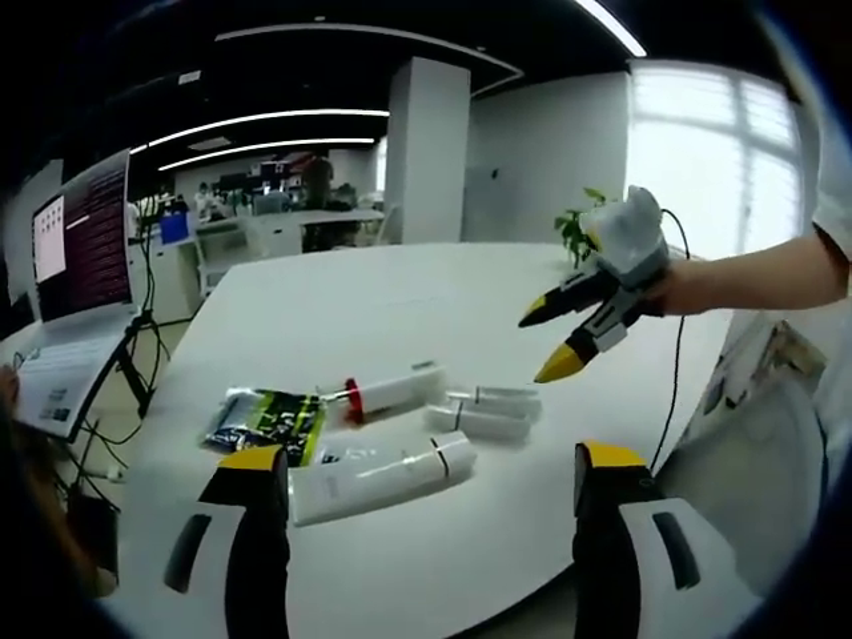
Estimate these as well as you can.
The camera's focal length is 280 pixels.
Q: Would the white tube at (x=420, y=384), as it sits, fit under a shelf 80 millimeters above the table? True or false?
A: True.
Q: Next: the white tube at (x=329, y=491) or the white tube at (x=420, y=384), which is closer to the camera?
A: white tube at (x=329, y=491)
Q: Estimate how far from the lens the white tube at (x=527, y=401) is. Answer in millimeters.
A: 328
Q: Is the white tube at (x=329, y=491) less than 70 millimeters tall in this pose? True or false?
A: True.
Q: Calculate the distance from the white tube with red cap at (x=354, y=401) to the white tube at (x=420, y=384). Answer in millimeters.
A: 86
